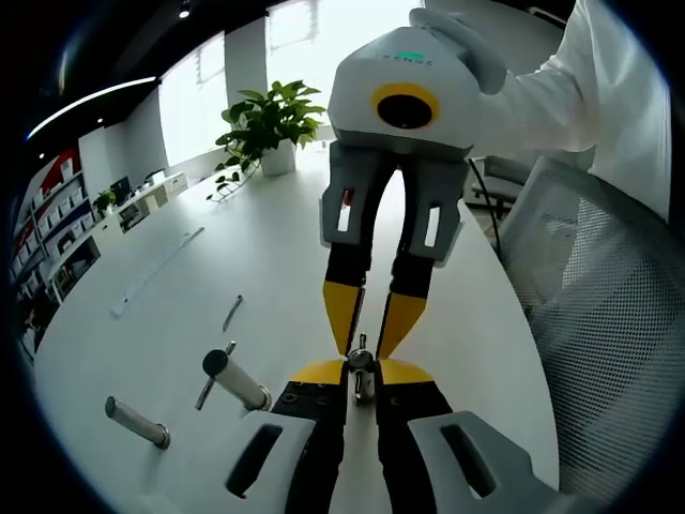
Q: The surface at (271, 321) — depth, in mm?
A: 214 mm
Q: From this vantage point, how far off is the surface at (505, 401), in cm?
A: 12.6 cm
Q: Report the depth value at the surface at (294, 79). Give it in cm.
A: 183.2 cm
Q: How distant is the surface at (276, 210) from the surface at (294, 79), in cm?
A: 239.9 cm
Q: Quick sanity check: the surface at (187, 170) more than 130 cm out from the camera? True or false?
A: true
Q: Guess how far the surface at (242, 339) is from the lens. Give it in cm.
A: 19.5 cm
